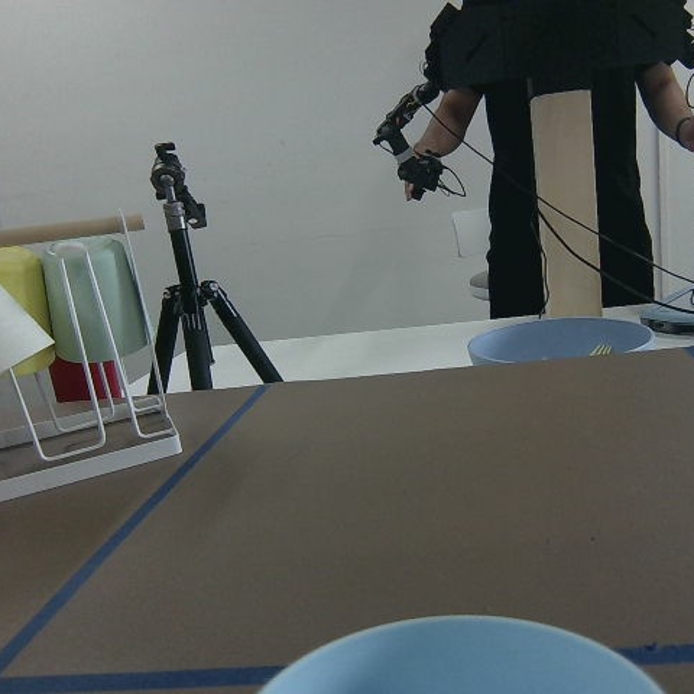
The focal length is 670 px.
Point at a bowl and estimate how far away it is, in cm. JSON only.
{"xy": [550, 339], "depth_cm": 80.4}
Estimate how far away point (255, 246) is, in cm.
245.0
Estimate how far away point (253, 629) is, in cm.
28.4
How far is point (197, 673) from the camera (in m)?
0.26
